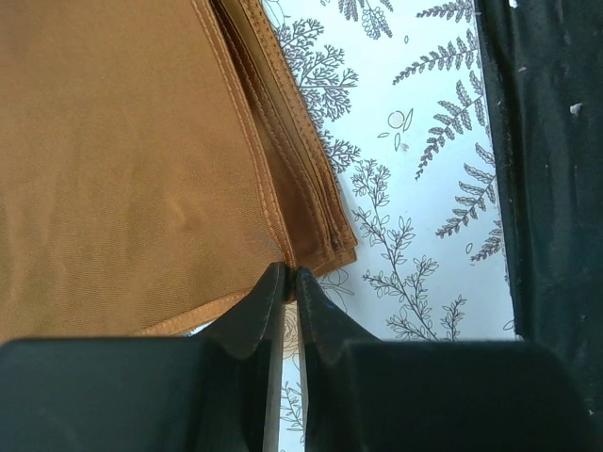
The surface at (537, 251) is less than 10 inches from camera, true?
yes

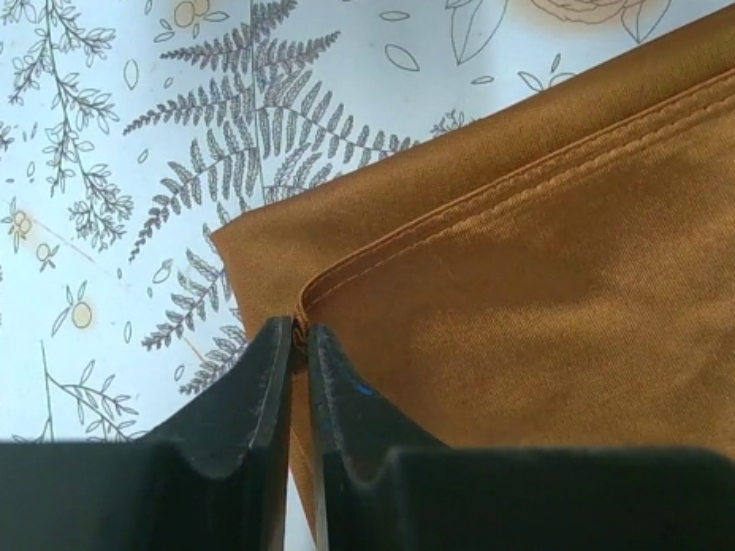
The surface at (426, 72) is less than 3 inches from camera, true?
no

